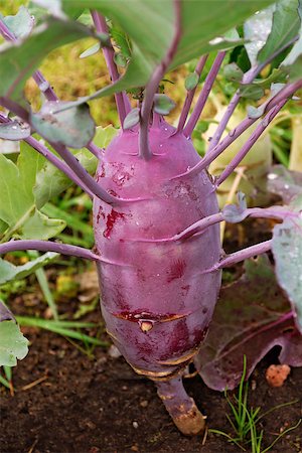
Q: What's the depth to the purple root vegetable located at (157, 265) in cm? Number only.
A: 79.9
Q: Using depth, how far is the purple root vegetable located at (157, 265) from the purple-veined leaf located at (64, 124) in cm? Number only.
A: 15.3
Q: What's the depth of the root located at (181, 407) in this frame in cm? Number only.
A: 90.8
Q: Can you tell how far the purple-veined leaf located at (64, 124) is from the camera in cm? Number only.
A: 68.4
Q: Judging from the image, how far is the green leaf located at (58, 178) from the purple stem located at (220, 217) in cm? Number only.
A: 15.0
